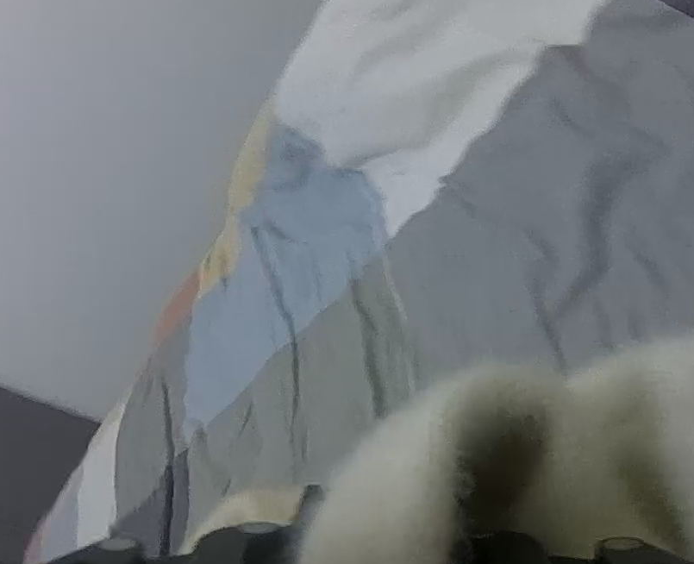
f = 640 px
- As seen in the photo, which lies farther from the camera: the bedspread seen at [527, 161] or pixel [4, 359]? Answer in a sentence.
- Pixel [4, 359] is further.
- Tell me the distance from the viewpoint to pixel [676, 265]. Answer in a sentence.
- That's 7.5 inches.
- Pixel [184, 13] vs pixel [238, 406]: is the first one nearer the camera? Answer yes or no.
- No.
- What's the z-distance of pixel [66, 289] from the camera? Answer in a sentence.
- The depth is 48.1 inches.
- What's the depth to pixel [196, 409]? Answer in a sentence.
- It's 20.6 inches away.
